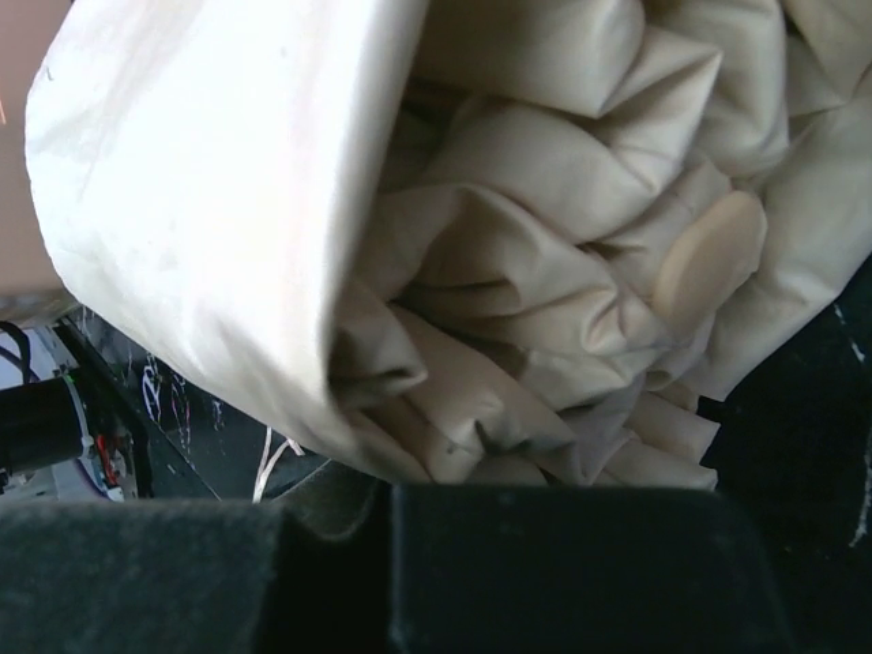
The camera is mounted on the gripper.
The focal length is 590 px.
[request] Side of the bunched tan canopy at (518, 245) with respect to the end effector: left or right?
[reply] Should be right.
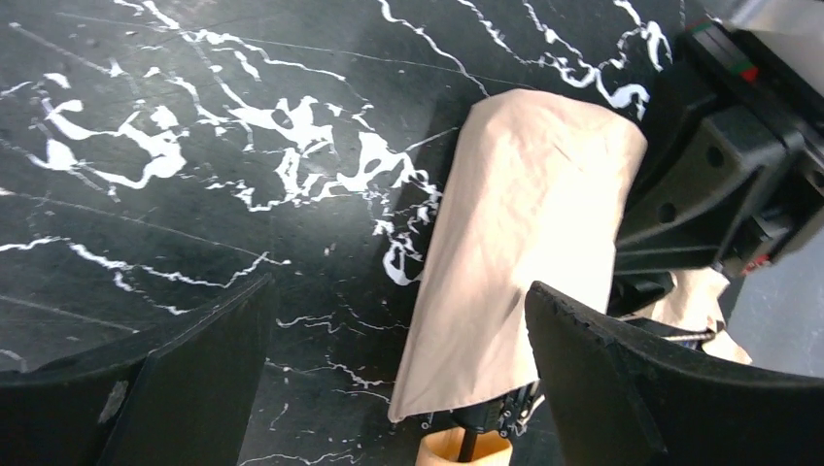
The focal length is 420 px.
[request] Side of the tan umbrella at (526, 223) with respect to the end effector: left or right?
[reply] Should be right.
